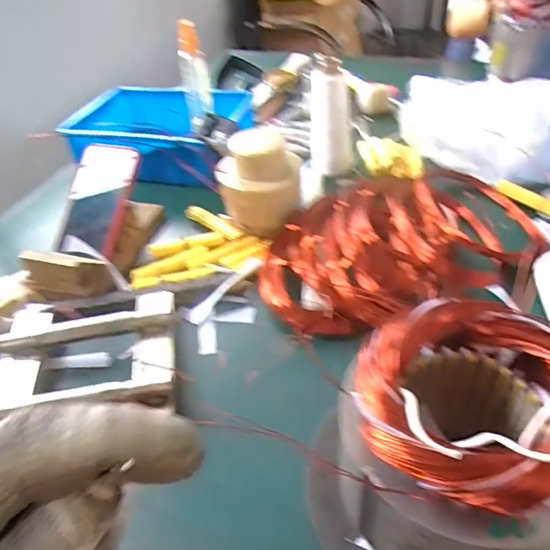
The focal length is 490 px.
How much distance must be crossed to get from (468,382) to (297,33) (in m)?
1.72

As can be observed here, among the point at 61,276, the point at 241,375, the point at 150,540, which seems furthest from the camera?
the point at 61,276

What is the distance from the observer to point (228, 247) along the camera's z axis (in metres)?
0.65

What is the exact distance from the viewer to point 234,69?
1.19 meters

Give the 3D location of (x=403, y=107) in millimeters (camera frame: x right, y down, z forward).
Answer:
(194, -252, 736)

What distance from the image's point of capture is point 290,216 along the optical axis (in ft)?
2.13

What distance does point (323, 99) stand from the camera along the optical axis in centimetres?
73.0

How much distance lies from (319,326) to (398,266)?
126 millimetres

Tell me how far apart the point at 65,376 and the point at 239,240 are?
27.2 centimetres

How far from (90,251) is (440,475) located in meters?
0.54

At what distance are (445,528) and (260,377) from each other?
0.852ft

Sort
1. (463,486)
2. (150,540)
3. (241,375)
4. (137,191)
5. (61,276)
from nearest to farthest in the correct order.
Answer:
(463,486) < (150,540) < (241,375) < (61,276) < (137,191)

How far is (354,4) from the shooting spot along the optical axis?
1.99m

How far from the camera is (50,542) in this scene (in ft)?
0.38

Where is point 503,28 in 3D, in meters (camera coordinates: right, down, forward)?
(0.418, -0.451, 0.895)

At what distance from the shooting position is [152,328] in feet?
1.74

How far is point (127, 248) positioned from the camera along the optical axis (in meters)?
0.65

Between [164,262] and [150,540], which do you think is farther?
[164,262]

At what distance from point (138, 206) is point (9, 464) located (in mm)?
593

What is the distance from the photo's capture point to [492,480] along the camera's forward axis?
0.25 metres

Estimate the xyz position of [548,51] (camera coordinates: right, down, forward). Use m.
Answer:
(0.483, -0.396, 0.866)

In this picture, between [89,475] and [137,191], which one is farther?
[137,191]

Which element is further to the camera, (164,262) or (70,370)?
(164,262)
